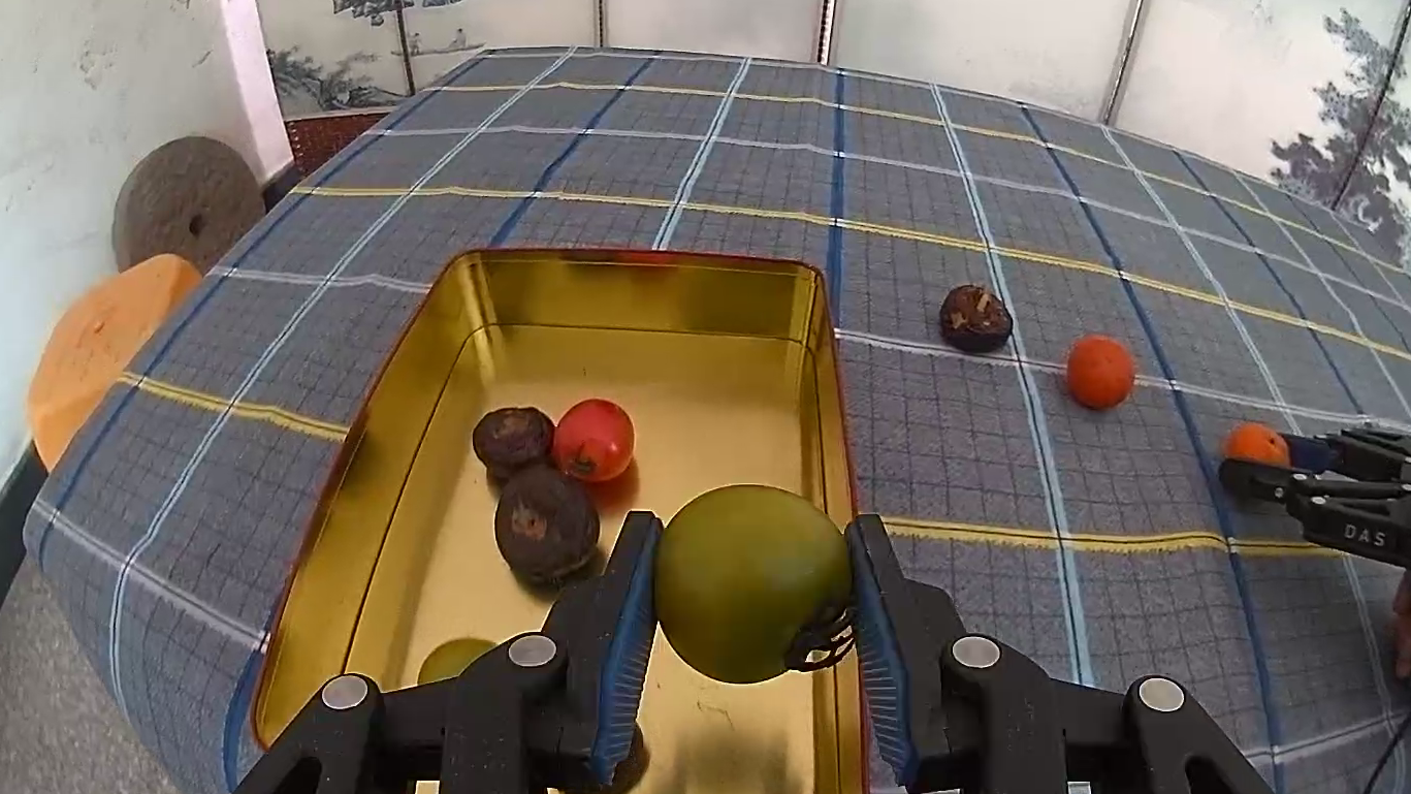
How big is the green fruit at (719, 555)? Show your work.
Real span ≈ 2.9 cm
Endpoints: (675, 515), (800, 629)
Apparent span = √((800 - 675)² + (629 - 515)²) = 169 px
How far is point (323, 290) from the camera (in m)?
0.328
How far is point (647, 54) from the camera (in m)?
0.649
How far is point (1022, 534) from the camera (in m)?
0.243
